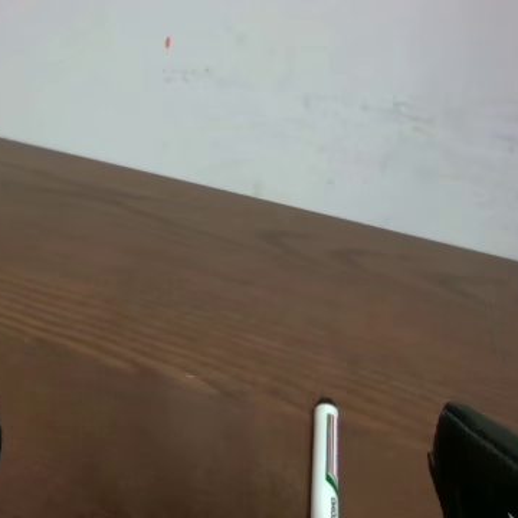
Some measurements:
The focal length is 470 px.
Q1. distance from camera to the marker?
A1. 25.9cm

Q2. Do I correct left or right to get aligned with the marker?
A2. right

